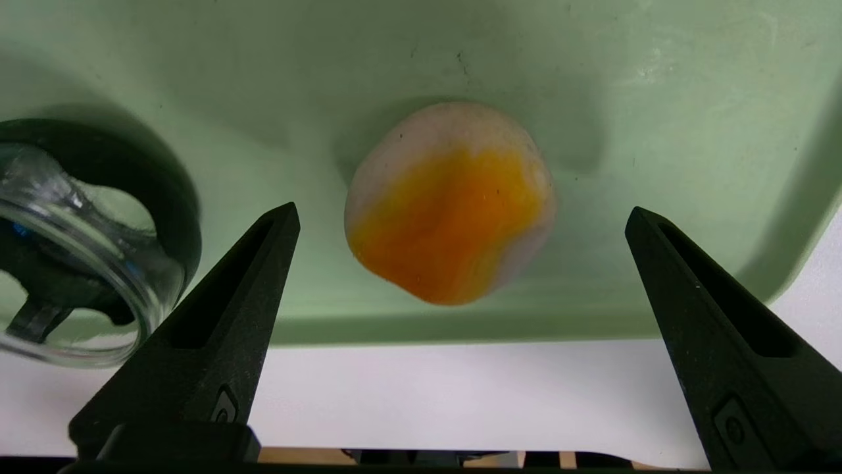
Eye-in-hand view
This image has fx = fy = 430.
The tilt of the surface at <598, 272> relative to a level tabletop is 0°.
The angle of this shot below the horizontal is 50°.
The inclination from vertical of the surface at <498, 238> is 66°.
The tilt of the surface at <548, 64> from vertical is 89°.
